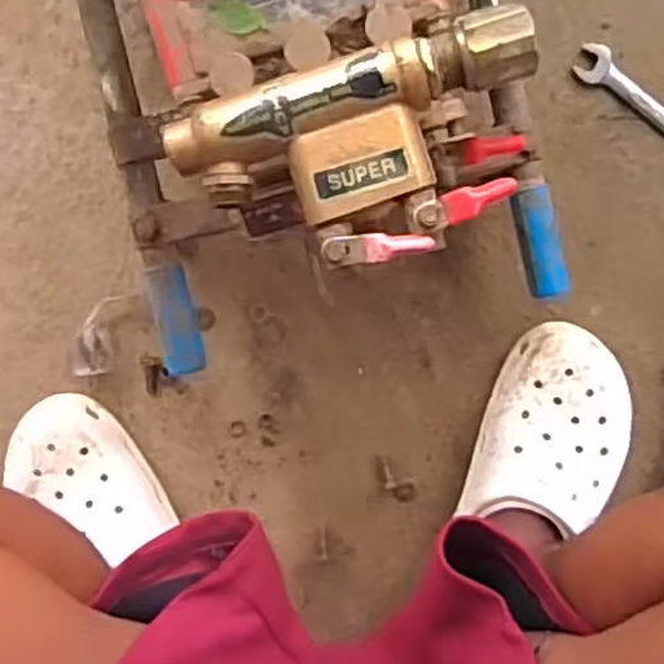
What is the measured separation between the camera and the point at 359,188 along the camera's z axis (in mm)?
366

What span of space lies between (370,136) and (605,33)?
370mm

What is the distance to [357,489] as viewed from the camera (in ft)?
2.235

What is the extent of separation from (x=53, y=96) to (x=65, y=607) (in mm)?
449

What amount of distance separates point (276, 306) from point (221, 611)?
309 mm

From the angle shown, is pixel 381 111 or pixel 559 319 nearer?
pixel 381 111

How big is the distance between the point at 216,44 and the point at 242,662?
310 mm

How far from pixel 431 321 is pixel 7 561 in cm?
41.1

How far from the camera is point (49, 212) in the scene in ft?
2.207

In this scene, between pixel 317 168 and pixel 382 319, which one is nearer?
pixel 317 168

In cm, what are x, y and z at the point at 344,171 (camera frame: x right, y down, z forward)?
(0.6, -7.0, 36.5)

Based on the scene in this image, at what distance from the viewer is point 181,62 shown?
17.07 inches

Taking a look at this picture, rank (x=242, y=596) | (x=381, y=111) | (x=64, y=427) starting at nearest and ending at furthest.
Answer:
(x=381, y=111)
(x=242, y=596)
(x=64, y=427)

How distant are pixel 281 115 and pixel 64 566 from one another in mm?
222

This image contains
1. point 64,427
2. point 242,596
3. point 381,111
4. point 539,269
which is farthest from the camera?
point 64,427

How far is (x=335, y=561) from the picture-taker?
0.690 meters

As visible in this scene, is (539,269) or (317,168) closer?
(317,168)

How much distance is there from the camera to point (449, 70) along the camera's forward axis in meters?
0.360

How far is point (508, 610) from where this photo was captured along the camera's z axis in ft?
1.247

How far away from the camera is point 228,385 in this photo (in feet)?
2.240

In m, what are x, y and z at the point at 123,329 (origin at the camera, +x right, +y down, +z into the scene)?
(-0.165, -0.002, 0.667)

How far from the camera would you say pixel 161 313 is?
603mm

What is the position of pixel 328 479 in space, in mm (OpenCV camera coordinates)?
(-3, 122, 685)
